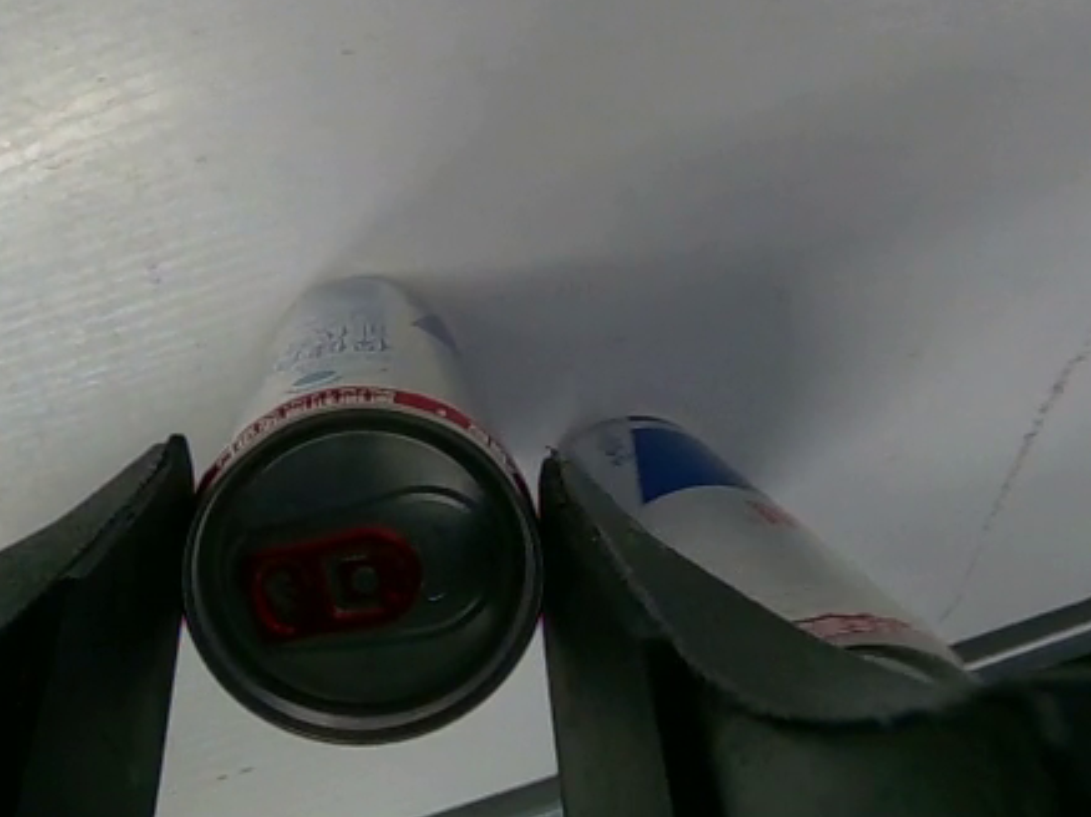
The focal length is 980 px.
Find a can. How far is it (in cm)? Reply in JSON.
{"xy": [362, 564], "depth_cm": 13.3}
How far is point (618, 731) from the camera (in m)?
0.091
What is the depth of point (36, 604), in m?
0.086
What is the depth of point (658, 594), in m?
0.091
